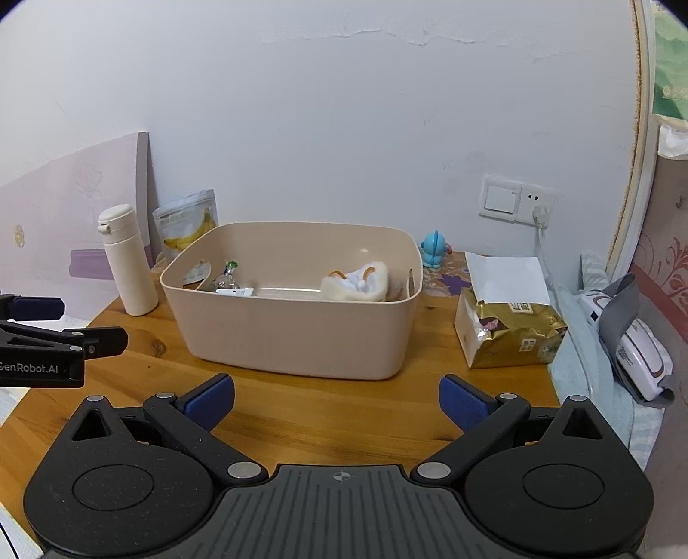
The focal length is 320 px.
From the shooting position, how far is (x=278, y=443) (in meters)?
0.294

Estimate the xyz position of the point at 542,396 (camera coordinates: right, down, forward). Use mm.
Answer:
(251, 118, 333)

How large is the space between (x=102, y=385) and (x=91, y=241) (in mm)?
609

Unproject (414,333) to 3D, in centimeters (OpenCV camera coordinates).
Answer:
(10.1, 4.4, 44.2)

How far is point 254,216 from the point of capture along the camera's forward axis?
716mm

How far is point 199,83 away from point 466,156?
60.7cm

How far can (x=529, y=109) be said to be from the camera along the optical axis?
48.6 cm

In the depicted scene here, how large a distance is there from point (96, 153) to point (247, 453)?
2.816ft

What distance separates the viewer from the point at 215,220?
0.565 metres

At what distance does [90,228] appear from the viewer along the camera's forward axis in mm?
683

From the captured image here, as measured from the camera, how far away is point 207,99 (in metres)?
0.569

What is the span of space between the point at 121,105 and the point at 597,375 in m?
1.176

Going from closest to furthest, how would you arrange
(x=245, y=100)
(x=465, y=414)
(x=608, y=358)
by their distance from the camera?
(x=465, y=414) → (x=608, y=358) → (x=245, y=100)

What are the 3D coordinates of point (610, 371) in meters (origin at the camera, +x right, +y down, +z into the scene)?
(0.434, 0.112, 0.375)

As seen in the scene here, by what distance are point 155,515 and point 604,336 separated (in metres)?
0.601

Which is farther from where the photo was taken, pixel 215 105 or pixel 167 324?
pixel 215 105

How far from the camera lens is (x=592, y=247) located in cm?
61.2

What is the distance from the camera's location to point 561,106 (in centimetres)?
46.0

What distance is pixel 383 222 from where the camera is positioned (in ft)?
2.234

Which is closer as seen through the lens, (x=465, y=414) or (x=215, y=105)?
(x=465, y=414)

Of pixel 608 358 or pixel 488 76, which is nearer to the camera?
pixel 608 358

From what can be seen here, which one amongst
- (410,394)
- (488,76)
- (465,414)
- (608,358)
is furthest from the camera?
(488,76)

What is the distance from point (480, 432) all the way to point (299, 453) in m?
0.254
